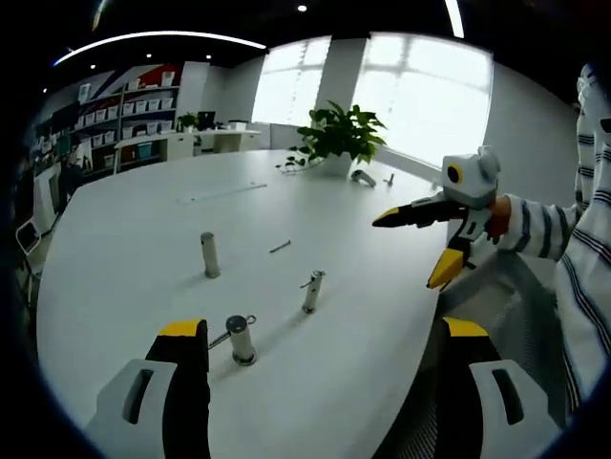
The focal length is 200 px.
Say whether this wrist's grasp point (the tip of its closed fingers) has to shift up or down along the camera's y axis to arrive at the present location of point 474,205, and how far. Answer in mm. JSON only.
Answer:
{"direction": "up", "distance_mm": 94}

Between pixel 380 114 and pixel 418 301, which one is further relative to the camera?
pixel 380 114

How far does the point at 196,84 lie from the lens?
3.50 meters

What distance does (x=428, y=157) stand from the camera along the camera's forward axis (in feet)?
6.70

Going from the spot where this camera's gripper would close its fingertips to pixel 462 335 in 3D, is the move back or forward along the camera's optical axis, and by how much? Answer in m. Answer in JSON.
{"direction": "back", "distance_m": 0.044}

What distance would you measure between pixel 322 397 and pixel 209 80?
21.067 ft

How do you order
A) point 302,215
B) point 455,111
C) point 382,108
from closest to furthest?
1. point 302,215
2. point 455,111
3. point 382,108

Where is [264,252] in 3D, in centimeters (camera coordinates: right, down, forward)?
(-9.3, 3.4, 33.7)

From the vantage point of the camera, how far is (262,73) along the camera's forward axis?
10.647ft

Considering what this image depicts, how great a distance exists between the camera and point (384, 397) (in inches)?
6.08

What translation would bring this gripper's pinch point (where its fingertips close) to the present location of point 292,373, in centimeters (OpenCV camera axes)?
(-3.1, 8.7, 5.5)

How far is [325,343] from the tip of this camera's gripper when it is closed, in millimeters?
119

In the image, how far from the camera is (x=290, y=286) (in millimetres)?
283

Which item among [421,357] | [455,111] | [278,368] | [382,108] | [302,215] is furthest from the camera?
[382,108]

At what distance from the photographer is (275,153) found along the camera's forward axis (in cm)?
120.3

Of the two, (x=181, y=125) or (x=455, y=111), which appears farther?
(x=181, y=125)

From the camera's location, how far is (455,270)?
0.561 ft

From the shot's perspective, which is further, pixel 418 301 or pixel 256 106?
pixel 256 106

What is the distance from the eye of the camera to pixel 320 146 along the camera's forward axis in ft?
2.80

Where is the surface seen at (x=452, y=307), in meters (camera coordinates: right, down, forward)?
(0.241, 0.133, 0.285)

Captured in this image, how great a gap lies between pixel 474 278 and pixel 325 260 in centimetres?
27.3

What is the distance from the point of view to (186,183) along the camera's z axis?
0.54 m

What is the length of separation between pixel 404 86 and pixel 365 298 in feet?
8.90

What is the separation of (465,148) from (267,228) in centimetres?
241.9

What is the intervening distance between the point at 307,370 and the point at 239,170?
0.75m

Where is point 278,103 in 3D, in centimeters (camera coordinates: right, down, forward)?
(-77.8, -249.1, 325.0)

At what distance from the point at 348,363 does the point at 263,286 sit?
155 mm
